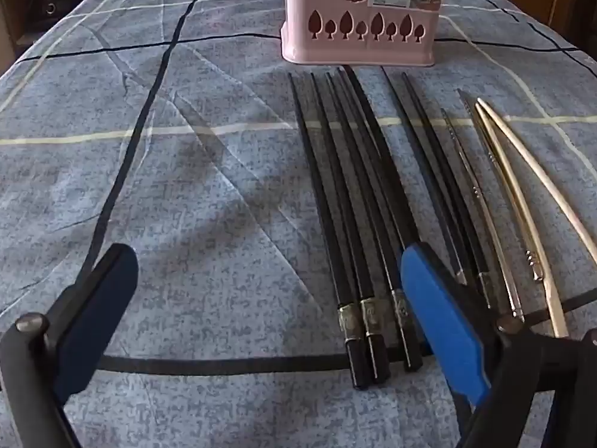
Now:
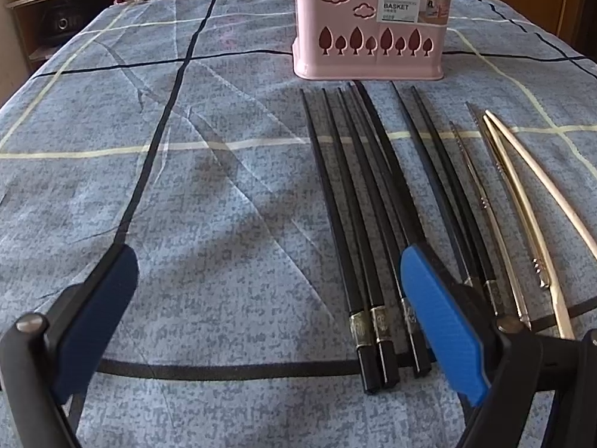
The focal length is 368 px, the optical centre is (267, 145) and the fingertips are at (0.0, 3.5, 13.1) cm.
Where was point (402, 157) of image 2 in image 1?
[393, 144]
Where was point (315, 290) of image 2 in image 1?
[302, 281]
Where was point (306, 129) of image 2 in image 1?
[293, 114]
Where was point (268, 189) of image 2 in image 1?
[254, 175]
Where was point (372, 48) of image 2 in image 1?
[362, 32]
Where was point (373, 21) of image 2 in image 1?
[364, 5]
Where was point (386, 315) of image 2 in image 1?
[376, 307]
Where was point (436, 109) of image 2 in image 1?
[427, 96]
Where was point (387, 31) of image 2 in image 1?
[378, 16]
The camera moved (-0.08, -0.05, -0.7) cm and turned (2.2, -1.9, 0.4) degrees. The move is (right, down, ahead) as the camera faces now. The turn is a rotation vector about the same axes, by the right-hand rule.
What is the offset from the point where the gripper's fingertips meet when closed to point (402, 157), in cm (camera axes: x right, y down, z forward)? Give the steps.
Match in image 1: (393, 144)
Lens distortion: small
Corrected for the turn = (393, 144) rotated by (-2.2, 1.9, -0.4) degrees = (407, 157)
Parallax in x = 407 - 402 = 5 px, too small to triangulate
Depth by eye: about 23.3 cm
Right of the camera: about 9.0 cm
Down from the camera: about 0.8 cm
From the fingertips = (right, down, depth) - fingertips = (9.0, 0.8, 23.3) - (0.0, 3.5, 13.1) = (9.0, -2.7, 10.2) cm
Is that point where the fingertips would close? no
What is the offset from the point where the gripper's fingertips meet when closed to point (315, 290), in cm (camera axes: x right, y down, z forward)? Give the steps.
Match in image 1: (302, 281)
Lens distortion: small
Corrected for the turn = (302, 281) rotated by (-2.2, 1.9, -0.4) degrees = (316, 298)
Parallax in y = 298 - 290 = 8 px, too small to triangulate
Depth by eye: about 16.0 cm
Right of the camera: about 2.2 cm
Down from the camera: about 6.7 cm
From the fingertips = (right, down, depth) - fingertips = (2.2, 6.7, 16.0) - (0.0, 3.5, 13.1) = (2.2, 3.2, 2.9) cm
Is that point where the fingertips would close? no
